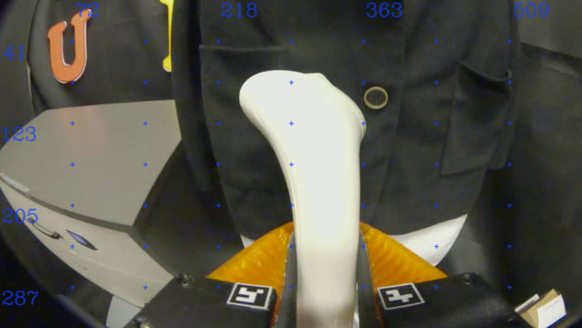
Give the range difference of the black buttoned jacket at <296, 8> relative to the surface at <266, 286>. 0.082 meters
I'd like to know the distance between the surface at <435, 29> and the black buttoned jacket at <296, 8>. 0.132 meters
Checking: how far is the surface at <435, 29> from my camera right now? 0.155 meters
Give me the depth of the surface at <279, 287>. 0.083 meters
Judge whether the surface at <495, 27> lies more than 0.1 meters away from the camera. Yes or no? yes
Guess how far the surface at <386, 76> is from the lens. 0.183 meters
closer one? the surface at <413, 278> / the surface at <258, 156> the surface at <413, 278>
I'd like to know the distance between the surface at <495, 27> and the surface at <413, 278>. 0.293 meters
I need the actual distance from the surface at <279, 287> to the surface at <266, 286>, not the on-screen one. 0.009 meters
